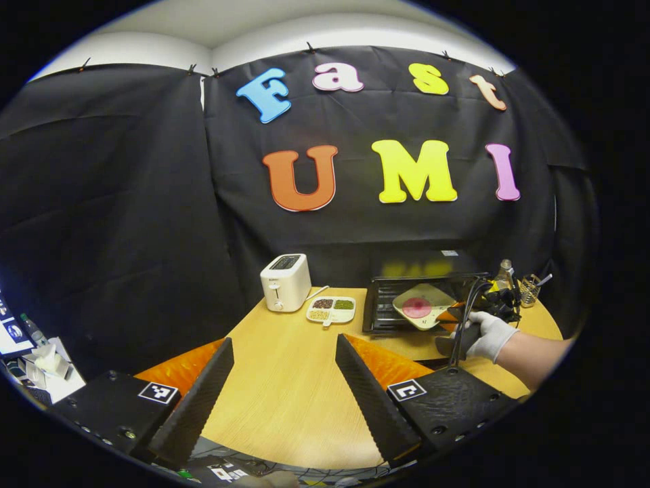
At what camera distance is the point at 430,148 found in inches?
28.02

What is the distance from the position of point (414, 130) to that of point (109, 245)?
1.205m

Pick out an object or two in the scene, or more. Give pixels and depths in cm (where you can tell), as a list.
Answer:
- wooden table (288, 400): 31.8 cm
- plate (427, 301): 54.1 cm
- tissue box (48, 362)
- white toaster (286, 281): 62.2 cm

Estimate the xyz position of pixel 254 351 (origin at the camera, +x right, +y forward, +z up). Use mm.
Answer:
(-170, 470, -314)

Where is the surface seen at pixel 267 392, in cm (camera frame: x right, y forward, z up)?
(-10.2, 33.5, -34.8)

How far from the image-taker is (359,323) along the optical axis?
57.7 centimetres

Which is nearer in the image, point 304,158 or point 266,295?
point 266,295

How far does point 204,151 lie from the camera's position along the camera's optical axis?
2.401 feet

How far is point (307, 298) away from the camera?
0.731 metres

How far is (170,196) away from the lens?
0.630 m

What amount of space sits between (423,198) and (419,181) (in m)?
0.078

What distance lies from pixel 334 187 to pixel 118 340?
105.4 cm

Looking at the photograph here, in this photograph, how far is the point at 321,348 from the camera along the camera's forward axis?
482mm

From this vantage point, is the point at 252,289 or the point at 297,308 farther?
the point at 252,289

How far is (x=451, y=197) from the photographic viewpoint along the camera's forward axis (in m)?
0.750

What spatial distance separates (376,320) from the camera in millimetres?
525

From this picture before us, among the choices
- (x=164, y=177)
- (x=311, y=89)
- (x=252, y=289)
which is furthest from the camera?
(x=252, y=289)

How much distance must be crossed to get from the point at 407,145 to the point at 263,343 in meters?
0.910
